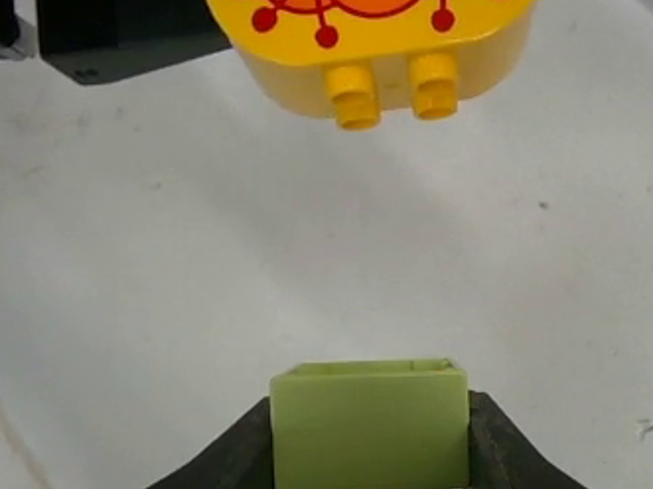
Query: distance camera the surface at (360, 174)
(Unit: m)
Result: 0.311 m, roughly.
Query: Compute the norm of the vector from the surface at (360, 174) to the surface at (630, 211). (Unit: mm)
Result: Approximately 104 mm.
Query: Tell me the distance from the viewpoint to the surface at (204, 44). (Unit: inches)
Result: Approximately 7.3 in.
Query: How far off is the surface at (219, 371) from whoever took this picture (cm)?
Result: Estimated at 30.6 cm.
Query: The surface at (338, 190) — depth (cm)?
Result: Depth: 31.2 cm.
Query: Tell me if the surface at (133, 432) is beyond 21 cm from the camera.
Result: Yes
